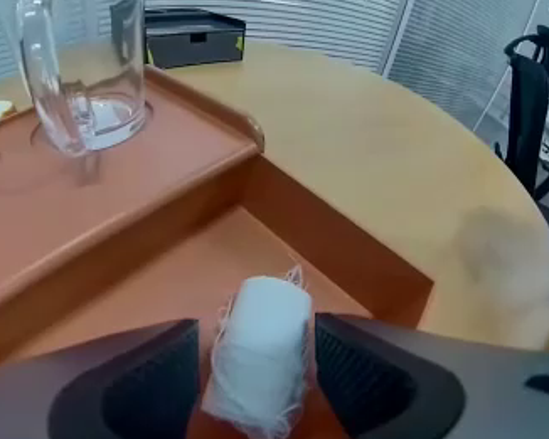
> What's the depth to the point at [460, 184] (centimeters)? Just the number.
29.4
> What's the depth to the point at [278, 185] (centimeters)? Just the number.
15.4
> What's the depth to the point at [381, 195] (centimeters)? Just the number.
24.7
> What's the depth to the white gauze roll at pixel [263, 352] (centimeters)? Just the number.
9.8
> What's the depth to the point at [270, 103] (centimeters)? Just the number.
34.0
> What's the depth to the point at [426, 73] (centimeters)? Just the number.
103.3
